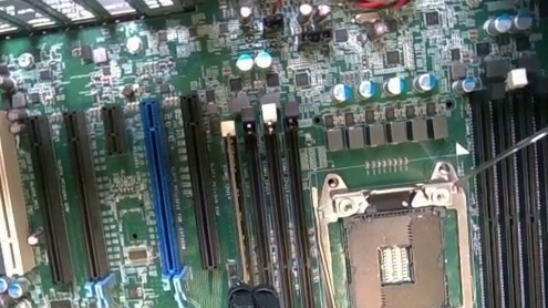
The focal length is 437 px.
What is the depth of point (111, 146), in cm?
22.0
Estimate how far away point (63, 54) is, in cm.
22.8
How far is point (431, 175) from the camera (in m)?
0.222
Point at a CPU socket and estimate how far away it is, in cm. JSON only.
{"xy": [395, 262], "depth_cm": 22.7}
